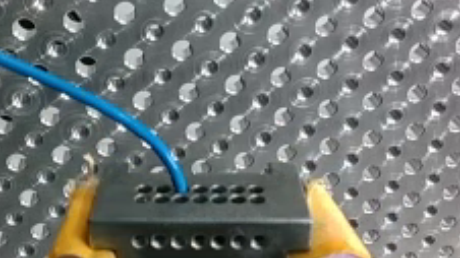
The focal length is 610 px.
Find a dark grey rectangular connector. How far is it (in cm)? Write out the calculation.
Pixel: (237, 222)
Edge pixels: (90, 217), (308, 214)
Apparent span = √((308 − 90)² + (217 − 214)²) = 218 px
True span ≈ 4.1 cm
Depth = focal length × true span ÷ apparent span = 610 × 4.1 ÷ 218 = 11.5 cm
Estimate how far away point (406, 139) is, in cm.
28.7
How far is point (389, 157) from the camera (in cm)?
29.3
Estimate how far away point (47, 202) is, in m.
0.285
